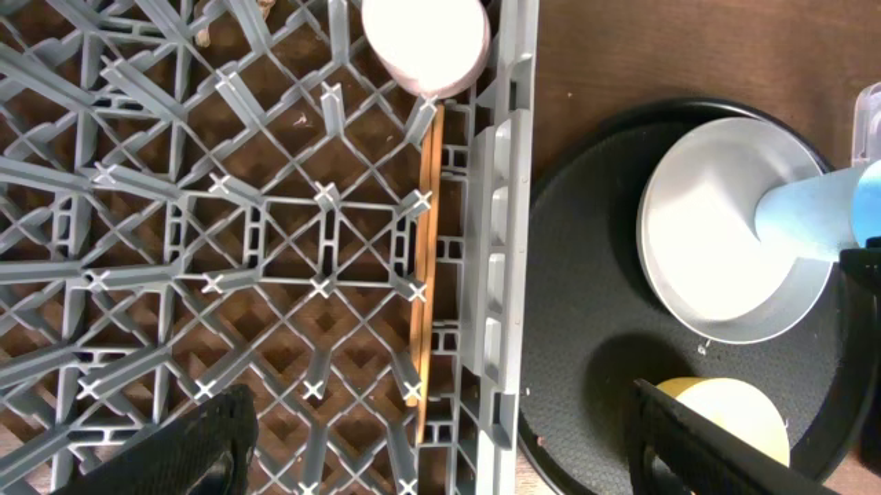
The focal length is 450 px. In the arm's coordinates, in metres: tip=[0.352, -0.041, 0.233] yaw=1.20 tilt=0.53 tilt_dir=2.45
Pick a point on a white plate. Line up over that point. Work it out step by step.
White plate: at (738, 289)
Going straight down, the gripper lands at: (382, 307)
Error right in the picture: about 0.309 m
Error up in the picture: about 0.012 m
Picture right, in the arm's axes = (cos(yaw), sin(yaw)) = (cos(1.20), sin(1.20)) = (0.362, 0.932)
Picture up, in the arm's axes = (-sin(yaw), cos(yaw)) = (-0.932, 0.362)
Move = error right * picture right + error up * picture up = 0.309 * (0.362, 0.932) + 0.012 * (-0.932, 0.362) = (0.101, 0.292) m
New position = tip + move = (0.352, -0.041) + (0.101, 0.292) = (0.453, 0.251) m
Distance to move = sqrt(0.101^2 + 0.292^2) = 0.309 m
Lined up before moving (within 0.02 m)? 0.309 >= 0.02, so no
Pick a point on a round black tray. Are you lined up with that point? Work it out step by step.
Round black tray: at (603, 337)
Going straight down, the gripper lands at: (382, 307)
Error right in the picture: about 0.181 m
Error up in the picture: about -0.027 m
Picture right, in the arm's axes = (cos(yaw), sin(yaw)) = (cos(1.20), sin(1.20)) = (0.362, 0.932)
Picture up, in the arm's axes = (-sin(yaw), cos(yaw)) = (-0.932, 0.362)
Move = error right * picture right + error up * picture up = 0.181 * (0.362, 0.932) + (-0.027) * (-0.932, 0.362) = (0.091, 0.159) m
New position = tip + move = (0.352, -0.041) + (0.091, 0.159) = (0.443, 0.118) m
Distance to move = sqrt(0.091^2 + 0.159^2) = 0.183 m
Lined up (within 0.02 m)? 0.183 >= 0.02, so no
